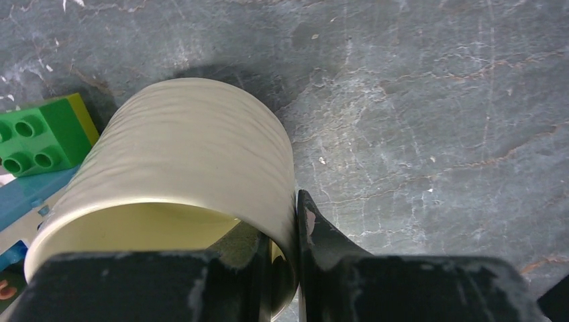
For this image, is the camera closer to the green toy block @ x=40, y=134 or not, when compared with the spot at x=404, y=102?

yes

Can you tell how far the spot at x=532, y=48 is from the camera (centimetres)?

Depth: 16.1 centimetres.

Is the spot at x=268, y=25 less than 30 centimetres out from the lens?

yes

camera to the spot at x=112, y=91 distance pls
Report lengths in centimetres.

About 16.5 centimetres.

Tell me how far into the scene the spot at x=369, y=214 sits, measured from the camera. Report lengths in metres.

The spot at x=369, y=214 sits about 0.207 metres away.

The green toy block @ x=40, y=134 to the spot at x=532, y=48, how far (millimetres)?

Best guess: 260 millimetres.

